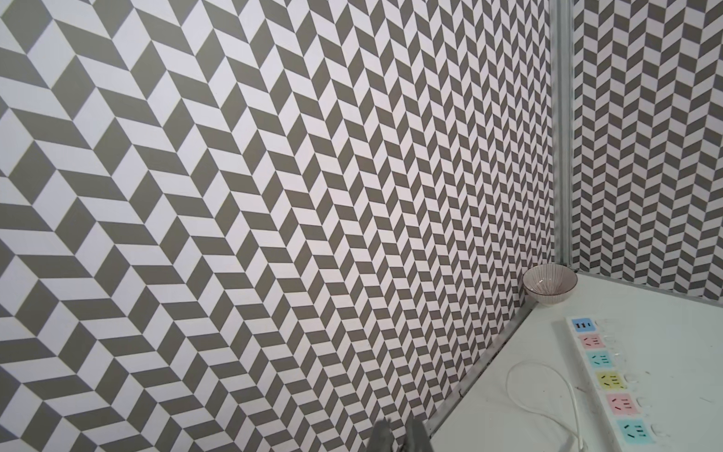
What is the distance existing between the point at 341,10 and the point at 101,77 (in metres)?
0.229

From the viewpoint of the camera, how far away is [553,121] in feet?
2.270

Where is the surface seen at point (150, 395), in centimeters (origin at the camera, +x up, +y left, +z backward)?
(-15.2, 20.0, -29.4)

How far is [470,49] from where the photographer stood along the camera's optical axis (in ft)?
1.567

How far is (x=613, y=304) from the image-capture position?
0.641m

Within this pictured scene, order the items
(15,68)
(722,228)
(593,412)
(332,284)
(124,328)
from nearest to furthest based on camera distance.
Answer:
(15,68)
(124,328)
(332,284)
(593,412)
(722,228)

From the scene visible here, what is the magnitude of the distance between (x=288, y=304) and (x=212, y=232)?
116 mm

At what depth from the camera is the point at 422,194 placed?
1.539 feet

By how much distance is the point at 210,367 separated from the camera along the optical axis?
32.3 centimetres

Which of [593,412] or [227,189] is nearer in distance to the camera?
[227,189]

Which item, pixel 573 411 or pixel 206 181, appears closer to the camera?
pixel 206 181

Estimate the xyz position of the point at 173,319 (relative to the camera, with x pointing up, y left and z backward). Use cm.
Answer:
(-8.4, 17.7, -29.7)

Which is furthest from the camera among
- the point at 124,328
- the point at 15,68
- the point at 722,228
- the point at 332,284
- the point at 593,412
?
the point at 722,228

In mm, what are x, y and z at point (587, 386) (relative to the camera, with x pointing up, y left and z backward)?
(-266, -401, -517)

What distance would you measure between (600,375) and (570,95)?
0.516 m

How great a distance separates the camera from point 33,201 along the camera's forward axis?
23.3 cm

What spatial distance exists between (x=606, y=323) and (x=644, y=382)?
0.112 metres

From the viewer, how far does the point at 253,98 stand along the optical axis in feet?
1.012

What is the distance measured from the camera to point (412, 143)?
0.440m

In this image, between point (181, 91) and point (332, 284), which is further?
point (332, 284)

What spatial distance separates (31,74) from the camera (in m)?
0.226

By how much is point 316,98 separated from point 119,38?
0.165 meters

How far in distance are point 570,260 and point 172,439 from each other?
914 mm
